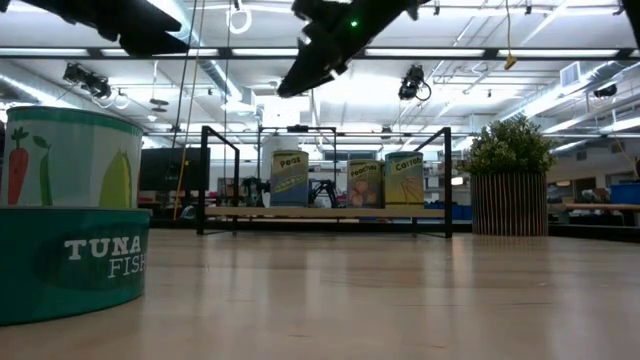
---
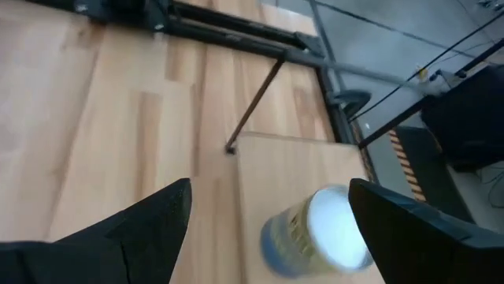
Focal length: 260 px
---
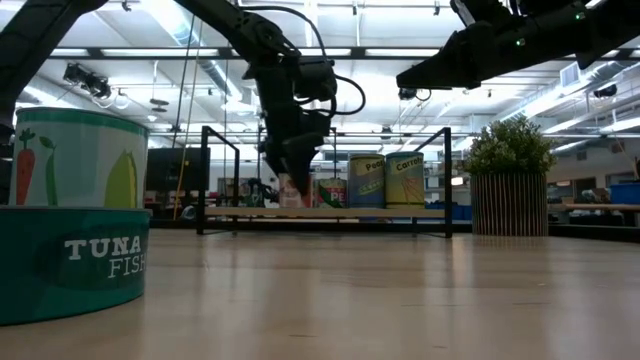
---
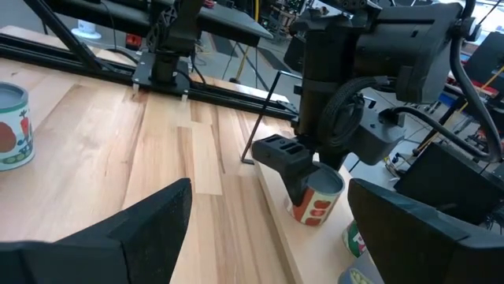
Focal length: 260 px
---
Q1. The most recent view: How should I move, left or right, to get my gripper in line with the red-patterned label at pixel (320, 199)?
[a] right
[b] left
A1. a

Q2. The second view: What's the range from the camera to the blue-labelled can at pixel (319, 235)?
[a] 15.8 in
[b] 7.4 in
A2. b

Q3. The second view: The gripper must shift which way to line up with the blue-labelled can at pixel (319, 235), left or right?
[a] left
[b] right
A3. b

